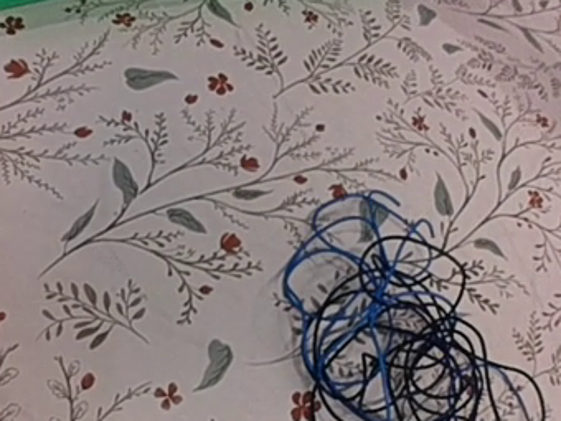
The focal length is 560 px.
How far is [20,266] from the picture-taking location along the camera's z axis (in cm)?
25.5

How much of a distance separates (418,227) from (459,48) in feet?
0.640

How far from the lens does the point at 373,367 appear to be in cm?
28.8

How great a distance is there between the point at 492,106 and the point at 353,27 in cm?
12.7

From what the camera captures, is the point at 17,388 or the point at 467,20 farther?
the point at 467,20

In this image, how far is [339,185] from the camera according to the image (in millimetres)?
339

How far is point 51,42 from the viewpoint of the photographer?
0.326 metres

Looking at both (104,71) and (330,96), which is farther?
(330,96)

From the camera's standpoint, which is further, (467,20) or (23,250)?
(467,20)

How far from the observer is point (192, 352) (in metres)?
0.263

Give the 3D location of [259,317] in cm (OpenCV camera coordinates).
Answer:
(-1.0, 5.5, 28.3)

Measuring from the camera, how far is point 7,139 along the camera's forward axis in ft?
0.937

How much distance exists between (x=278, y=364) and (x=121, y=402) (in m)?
0.080

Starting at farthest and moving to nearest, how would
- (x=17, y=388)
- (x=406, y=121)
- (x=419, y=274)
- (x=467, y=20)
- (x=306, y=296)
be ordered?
1. (x=467, y=20)
2. (x=406, y=121)
3. (x=419, y=274)
4. (x=306, y=296)
5. (x=17, y=388)

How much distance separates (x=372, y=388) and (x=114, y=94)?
8.75 inches

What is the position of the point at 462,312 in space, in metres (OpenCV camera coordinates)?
(0.111, 0.060, 0.324)

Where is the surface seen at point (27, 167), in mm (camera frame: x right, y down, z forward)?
(-135, -25, 281)

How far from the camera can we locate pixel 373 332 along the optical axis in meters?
0.298

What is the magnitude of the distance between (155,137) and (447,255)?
190 millimetres

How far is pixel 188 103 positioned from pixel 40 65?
95mm

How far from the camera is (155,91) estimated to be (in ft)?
1.084

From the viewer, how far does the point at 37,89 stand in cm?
30.6

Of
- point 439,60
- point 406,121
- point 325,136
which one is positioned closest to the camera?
point 325,136
